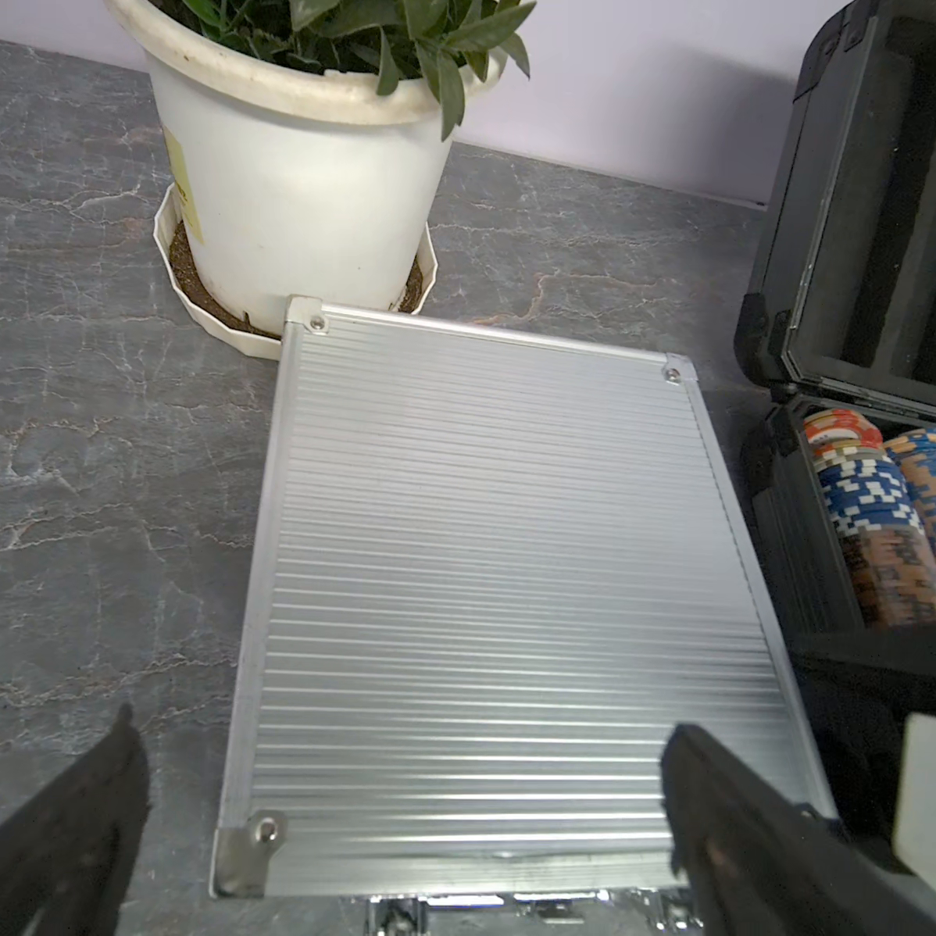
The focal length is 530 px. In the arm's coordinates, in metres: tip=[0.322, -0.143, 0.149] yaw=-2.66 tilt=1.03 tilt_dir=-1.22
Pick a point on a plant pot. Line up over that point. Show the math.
Plant pot: at (306, 162)
Going straight down, the gripper lands at: (358, 770)
Gap right in the picture ≈ -0.029 m
Gap up in the picture ≈ 0.192 m
Picture right, in the arm's axes = (cos(yaw), sin(yaw)) = (cos(-2.66), sin(-2.66)) = (-0.886, -0.463)
Picture up, in the arm's axes = (-sin(yaw), cos(yaw)) = (0.463, -0.886)
Move = gap right × picture right + gap up × picture up = -0.029 × (-0.886, -0.463) + 0.192 × (0.463, -0.886) = (0.115, -0.157) m
New position = tip + move = (0.322, -0.143) + (0.115, -0.157) = (0.437, -0.300) m
Length of the move = √(0.115² + (-0.157)²) = 0.195 m
Lined up already (within 0.02 m)? 0.195 ≥ 0.02, so no
